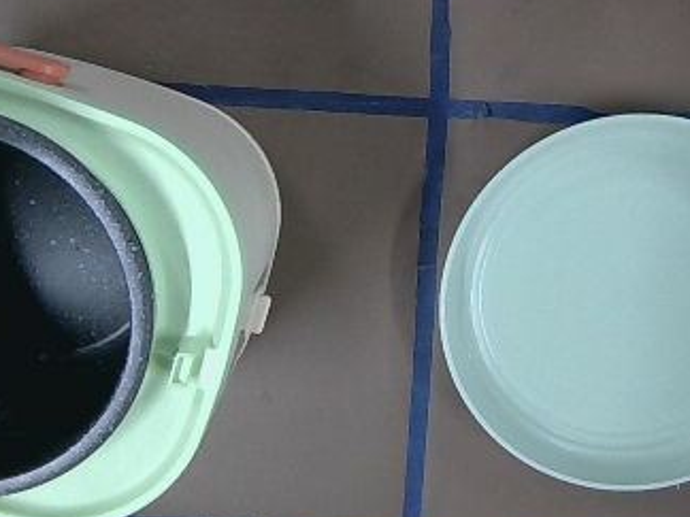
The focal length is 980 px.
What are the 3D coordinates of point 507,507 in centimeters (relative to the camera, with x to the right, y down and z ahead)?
(9.2, 14.0, 55.6)

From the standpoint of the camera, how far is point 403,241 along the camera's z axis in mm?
526

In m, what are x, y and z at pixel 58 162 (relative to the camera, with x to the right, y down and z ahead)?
(-0.096, -0.033, 0.346)

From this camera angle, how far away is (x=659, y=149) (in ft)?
1.598

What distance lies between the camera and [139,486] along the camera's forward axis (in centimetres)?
37.7

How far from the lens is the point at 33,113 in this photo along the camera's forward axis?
35.7cm

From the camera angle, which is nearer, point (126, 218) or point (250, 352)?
point (126, 218)

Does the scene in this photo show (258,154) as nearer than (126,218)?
No

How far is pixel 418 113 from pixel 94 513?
0.249 metres

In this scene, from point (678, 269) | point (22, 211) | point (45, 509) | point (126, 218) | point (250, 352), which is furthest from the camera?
point (250, 352)

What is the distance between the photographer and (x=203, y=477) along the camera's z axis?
567 millimetres

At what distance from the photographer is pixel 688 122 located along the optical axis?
18.75 inches

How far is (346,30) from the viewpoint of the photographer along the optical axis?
1.650ft

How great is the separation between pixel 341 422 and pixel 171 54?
0.217 metres

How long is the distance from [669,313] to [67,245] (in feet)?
1.005

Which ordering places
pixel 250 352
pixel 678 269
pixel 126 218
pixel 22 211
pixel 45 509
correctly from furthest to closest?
pixel 250 352, pixel 678 269, pixel 22 211, pixel 45 509, pixel 126 218

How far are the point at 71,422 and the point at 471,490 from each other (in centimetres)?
24.5

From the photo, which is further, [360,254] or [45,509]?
[360,254]

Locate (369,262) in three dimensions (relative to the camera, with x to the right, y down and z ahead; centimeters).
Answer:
(1.3, 0.2, 53.1)

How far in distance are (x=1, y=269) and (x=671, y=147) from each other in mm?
332

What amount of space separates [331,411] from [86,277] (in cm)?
15.2

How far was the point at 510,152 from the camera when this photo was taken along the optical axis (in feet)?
1.674

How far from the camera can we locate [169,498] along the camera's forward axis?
22.55 inches
